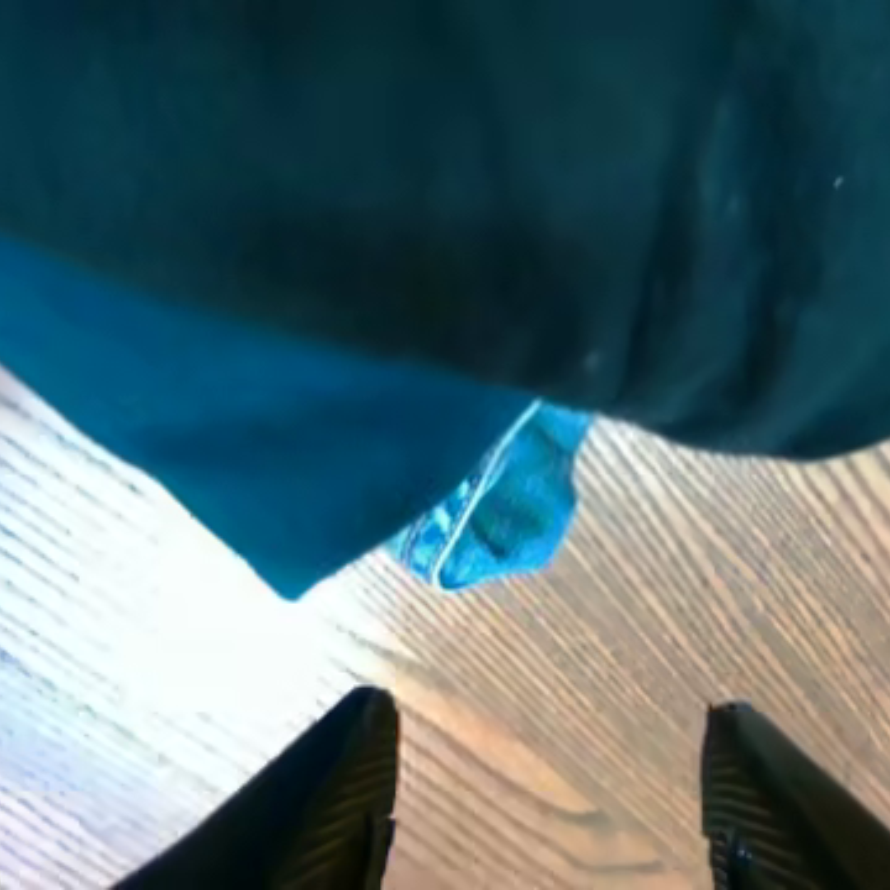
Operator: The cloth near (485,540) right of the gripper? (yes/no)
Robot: No
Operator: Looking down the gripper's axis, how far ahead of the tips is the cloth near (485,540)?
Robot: It's 0.094 m.
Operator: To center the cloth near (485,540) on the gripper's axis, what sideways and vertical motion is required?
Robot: The gripper should go 0.016 m to the left and 0.034 m down.
